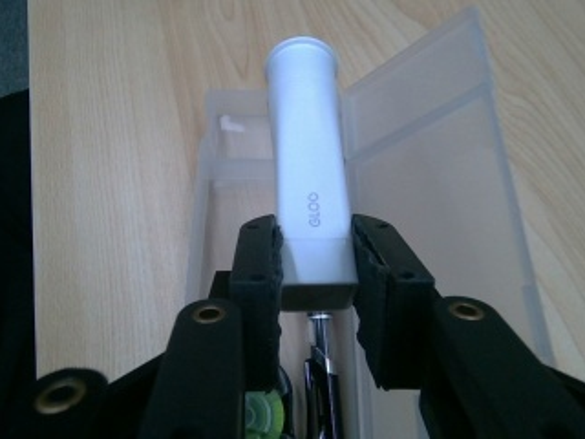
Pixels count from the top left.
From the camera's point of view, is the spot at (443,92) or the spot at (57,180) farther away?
spot at (443,92)
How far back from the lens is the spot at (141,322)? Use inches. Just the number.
7.1
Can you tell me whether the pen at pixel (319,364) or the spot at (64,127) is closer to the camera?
pen at pixel (319,364)
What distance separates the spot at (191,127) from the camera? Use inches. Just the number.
8.7
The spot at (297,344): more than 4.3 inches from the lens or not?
Yes.
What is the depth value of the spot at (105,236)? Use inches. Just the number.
7.7
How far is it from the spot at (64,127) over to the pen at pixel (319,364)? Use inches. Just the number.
7.3
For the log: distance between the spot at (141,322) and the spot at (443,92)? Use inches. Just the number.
8.2
